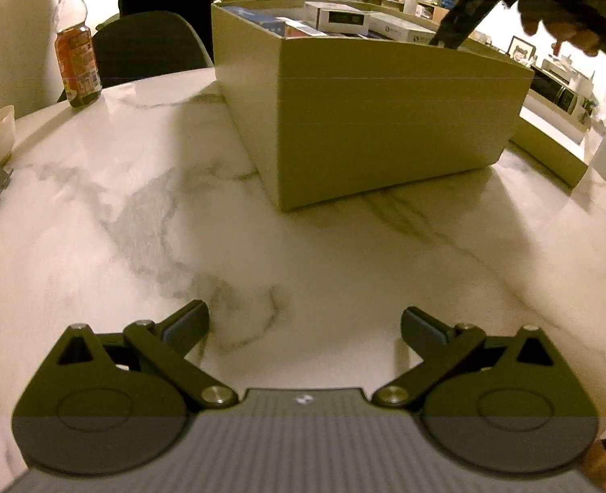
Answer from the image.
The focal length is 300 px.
Relative to the camera, the spot at x=531, y=279 is deeper than the spot at x=269, y=64 by 42 mm.
Relative to the camera, the spot at x=505, y=92 is deeper than the spot at x=440, y=340 by 78 mm.
Relative to the camera, the spot at x=522, y=216 is deeper than the spot at x=156, y=298 by 59 mm.
Along the camera's viewing axis, the spot at x=119, y=312 is 144 mm out.
A string stretched from the spot at x=156, y=298 to the spot at x=440, y=340 would measure 142 mm.
